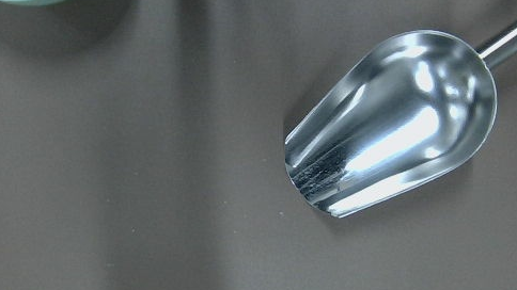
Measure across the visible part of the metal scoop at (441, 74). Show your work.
Real span ≈ 8.6 cm
Edge pixels: (420, 30), (477, 149)
Apparent span = √((477 - 420)² + (149 - 30)²) = 132 px
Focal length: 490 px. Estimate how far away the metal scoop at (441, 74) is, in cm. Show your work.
Depth = focal length × real span / apparent span = 490 × 8.6 / 132 = 31.9 cm
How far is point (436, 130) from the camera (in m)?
0.347
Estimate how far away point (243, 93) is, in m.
0.373
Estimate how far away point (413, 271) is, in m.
0.370
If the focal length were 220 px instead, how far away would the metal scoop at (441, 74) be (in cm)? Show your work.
Depth = focal length × real span / apparent span = 220 × 8.6 / 132 = 14.3 cm
